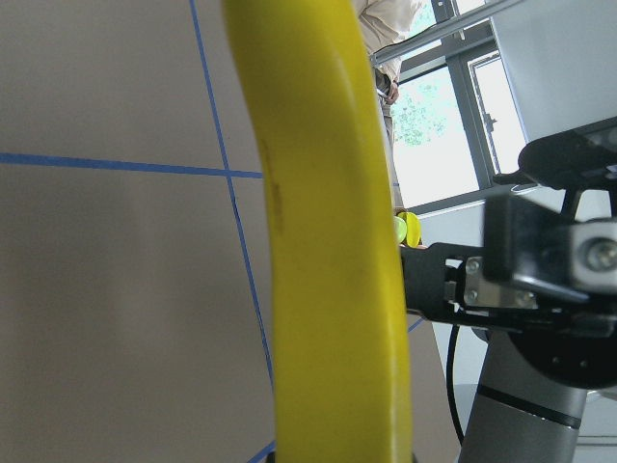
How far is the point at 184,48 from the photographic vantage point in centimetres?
65.1

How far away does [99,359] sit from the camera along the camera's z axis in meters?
0.44

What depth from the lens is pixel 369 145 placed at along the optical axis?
0.12m

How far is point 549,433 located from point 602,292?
17.9cm

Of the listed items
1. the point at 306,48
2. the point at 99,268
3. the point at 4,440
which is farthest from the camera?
the point at 99,268

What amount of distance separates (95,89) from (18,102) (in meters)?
0.10

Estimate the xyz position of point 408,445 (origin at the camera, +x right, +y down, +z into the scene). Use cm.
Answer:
(2.8, 5.9, 12.4)

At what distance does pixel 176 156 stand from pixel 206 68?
177 millimetres

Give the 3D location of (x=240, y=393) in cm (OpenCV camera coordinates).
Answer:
(-9.1, 21.4, 59.9)

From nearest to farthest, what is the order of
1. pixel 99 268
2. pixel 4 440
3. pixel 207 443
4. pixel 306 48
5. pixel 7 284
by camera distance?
pixel 306 48
pixel 4 440
pixel 7 284
pixel 99 268
pixel 207 443

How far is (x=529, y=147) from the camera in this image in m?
0.26

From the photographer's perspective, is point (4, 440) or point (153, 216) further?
point (153, 216)

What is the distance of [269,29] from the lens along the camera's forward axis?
0.356 feet

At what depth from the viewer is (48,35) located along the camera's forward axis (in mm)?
470

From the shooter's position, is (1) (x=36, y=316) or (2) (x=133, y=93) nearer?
(1) (x=36, y=316)

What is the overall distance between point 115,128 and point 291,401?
18.84 inches

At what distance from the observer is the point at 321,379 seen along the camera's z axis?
0.12m

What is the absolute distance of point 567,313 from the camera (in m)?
0.18

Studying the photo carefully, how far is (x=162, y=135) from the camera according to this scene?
578mm

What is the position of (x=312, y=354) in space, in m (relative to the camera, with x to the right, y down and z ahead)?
(0.001, 0.034, 0.124)

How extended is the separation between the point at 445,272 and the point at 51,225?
375 mm

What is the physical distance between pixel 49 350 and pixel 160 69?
1.251ft

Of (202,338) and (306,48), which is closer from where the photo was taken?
(306,48)
